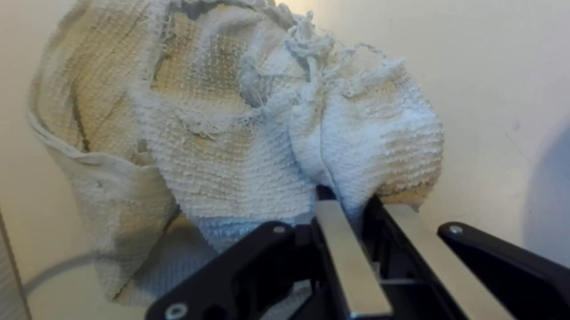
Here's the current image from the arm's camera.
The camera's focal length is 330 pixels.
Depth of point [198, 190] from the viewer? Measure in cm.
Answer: In this image, the depth of point [198, 190] is roughly 15.2 cm.
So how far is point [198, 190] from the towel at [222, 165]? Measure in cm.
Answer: A straight line from point [198, 190] to the towel at [222, 165] would be 1.8 cm long.
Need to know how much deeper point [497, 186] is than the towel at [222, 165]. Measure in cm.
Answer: From the camera, point [497, 186] is more distant than the towel at [222, 165] by 8.9 cm.
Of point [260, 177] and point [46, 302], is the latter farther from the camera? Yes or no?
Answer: Yes
